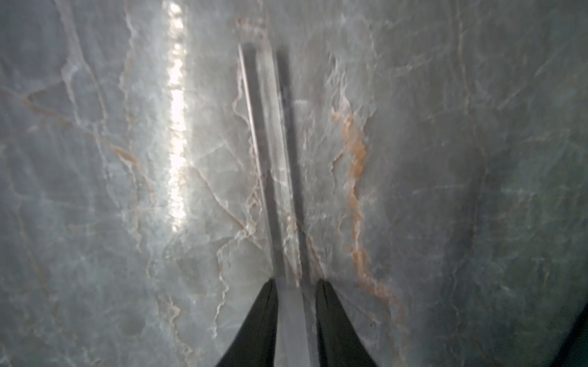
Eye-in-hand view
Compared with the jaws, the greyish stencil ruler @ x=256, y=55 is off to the left.
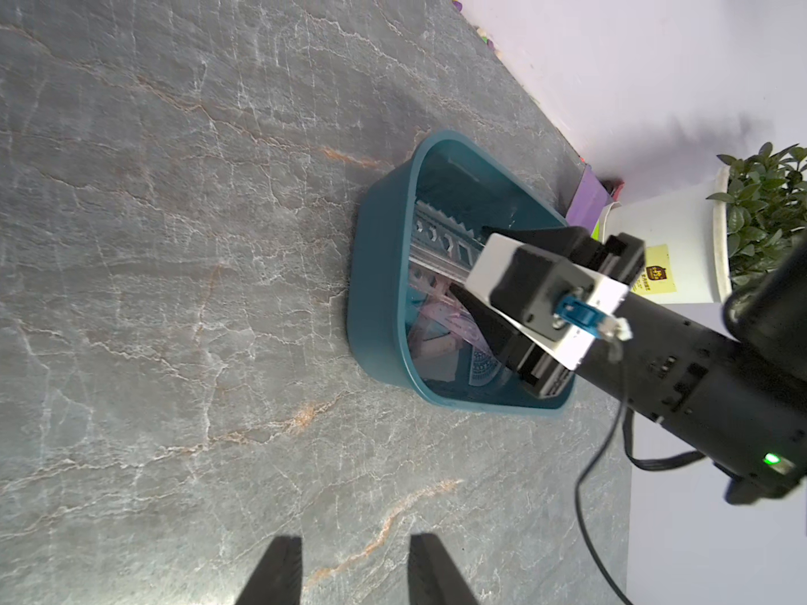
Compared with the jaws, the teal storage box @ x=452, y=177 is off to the right.
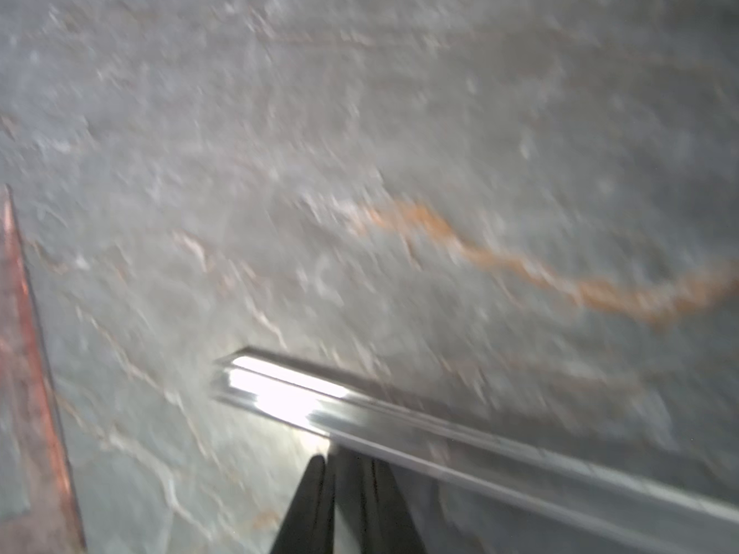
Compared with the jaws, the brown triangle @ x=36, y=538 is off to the left.
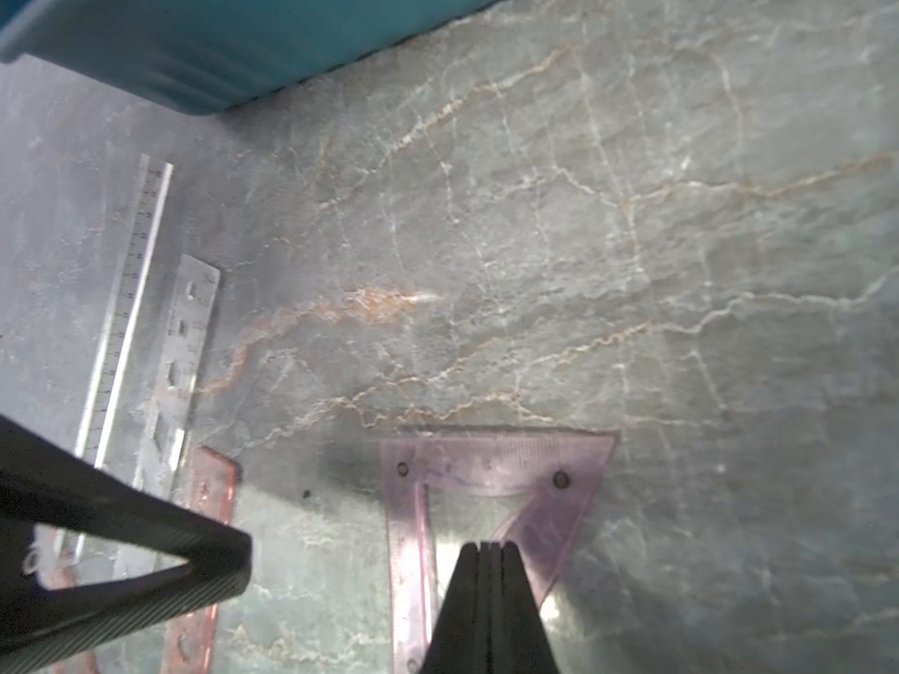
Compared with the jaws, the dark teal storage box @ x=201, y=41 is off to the left.
